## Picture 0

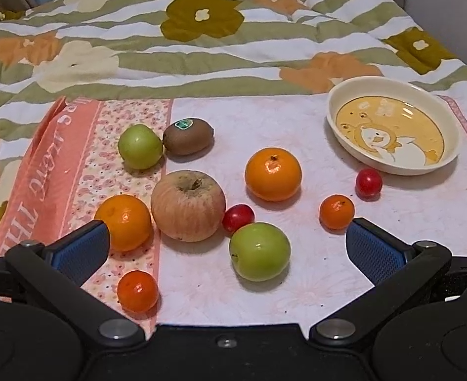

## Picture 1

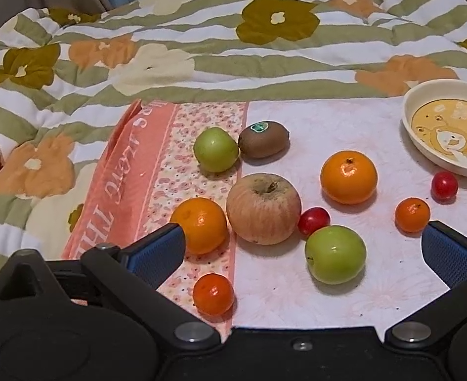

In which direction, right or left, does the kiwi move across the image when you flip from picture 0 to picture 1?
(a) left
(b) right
b

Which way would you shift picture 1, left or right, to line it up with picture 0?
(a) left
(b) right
a

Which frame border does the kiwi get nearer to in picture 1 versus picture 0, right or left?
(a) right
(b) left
a

